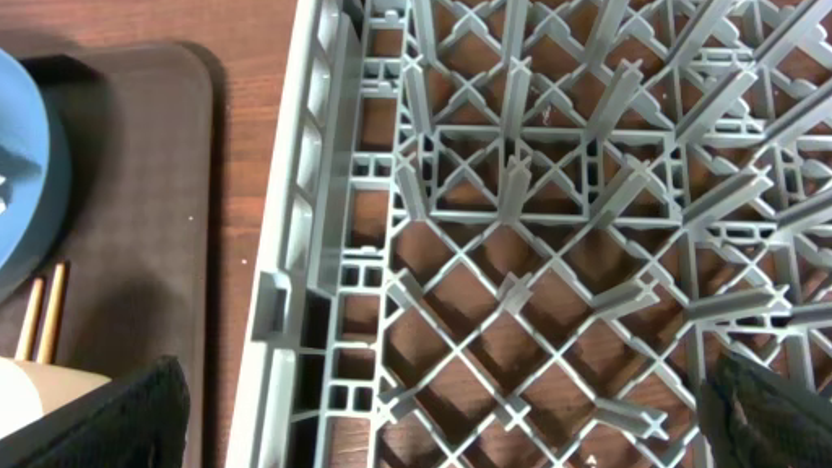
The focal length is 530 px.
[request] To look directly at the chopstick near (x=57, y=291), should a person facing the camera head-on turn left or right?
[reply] right
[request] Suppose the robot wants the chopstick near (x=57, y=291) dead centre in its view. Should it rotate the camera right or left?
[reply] left
